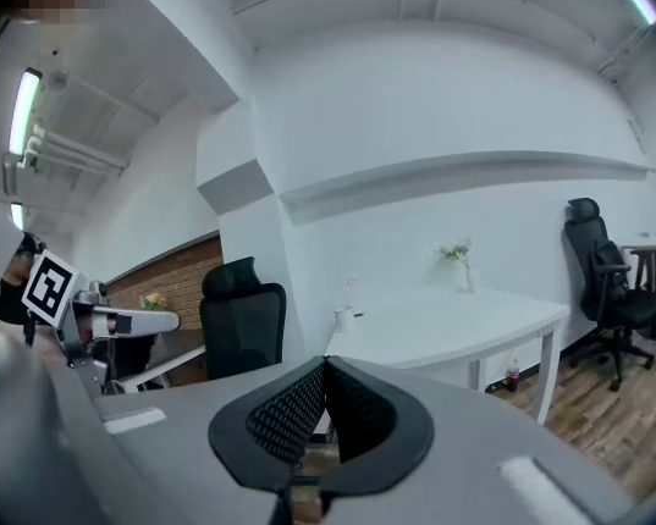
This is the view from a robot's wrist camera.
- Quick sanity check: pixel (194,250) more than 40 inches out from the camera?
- Yes.
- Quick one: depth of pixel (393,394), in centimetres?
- Depth: 5.7 centimetres.
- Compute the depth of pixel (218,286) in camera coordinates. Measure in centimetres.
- It's roughly 80.6 centimetres from the lens.
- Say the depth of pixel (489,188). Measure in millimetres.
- I'd say 883 millimetres.
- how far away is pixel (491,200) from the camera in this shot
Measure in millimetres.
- Roughly 879 millimetres from the viewpoint.
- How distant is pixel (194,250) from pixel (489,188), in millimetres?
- 2138 millimetres or so.
